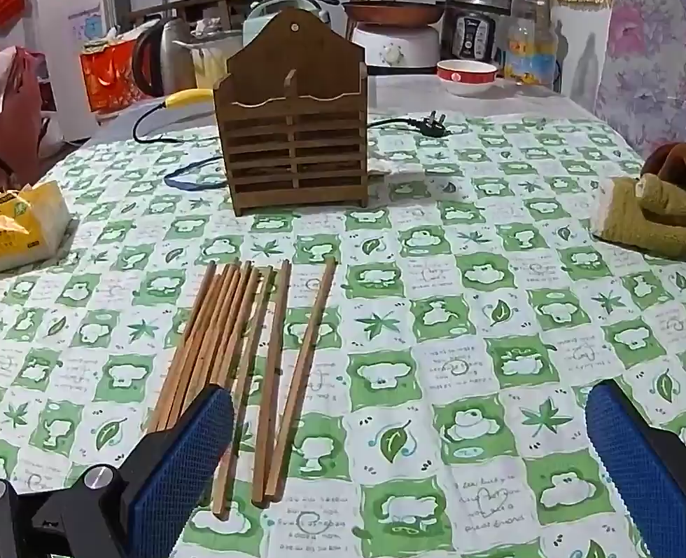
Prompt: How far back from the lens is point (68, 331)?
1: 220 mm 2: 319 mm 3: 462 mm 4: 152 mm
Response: 2: 319 mm

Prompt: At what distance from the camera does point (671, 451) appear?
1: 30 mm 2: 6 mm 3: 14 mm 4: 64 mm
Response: 4: 64 mm

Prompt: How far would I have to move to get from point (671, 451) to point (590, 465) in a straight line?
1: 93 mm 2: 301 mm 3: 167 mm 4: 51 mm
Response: 3: 167 mm

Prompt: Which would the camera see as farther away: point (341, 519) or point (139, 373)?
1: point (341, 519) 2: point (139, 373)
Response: 2: point (139, 373)

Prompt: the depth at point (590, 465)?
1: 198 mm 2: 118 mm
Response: 1: 198 mm

